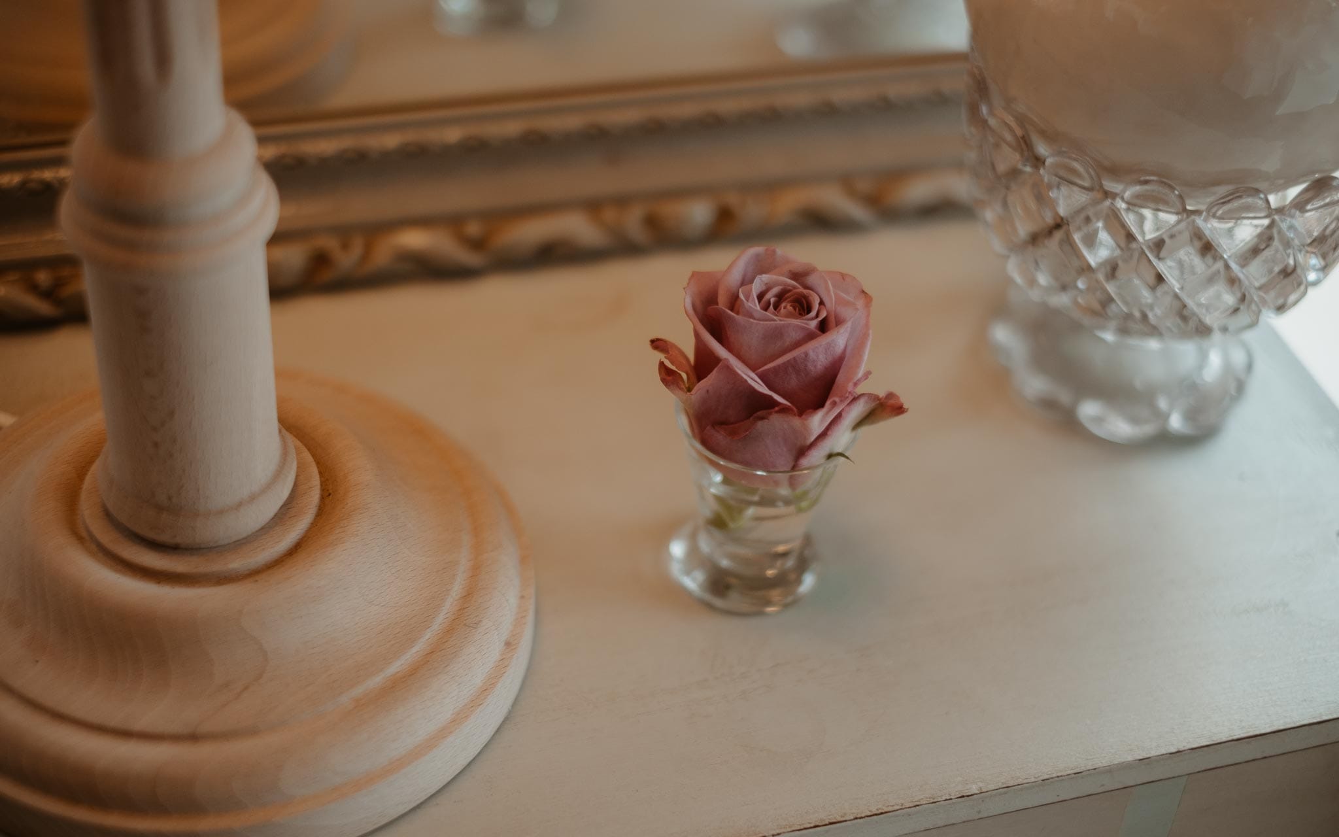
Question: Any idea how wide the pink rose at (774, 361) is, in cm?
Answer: Somewhere near 6.0 cm.

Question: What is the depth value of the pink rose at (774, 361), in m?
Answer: That's 0.531 m.

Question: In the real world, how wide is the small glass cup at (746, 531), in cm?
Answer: Looks like 4.4 cm.

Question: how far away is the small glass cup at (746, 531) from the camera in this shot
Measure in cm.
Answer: 58.1 cm.

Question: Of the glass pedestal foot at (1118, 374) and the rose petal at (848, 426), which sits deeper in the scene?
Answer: The glass pedestal foot is deeper.

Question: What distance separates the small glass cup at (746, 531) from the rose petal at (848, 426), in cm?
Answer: Approximately 5.5 cm.

